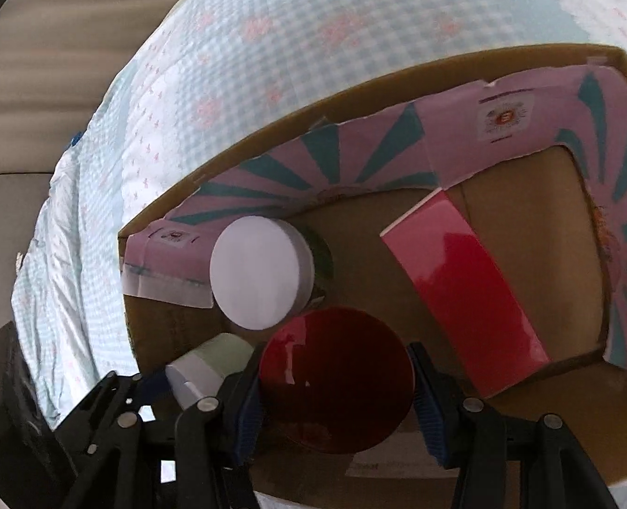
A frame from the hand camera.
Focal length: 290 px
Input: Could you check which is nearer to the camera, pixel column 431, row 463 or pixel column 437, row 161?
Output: pixel column 431, row 463
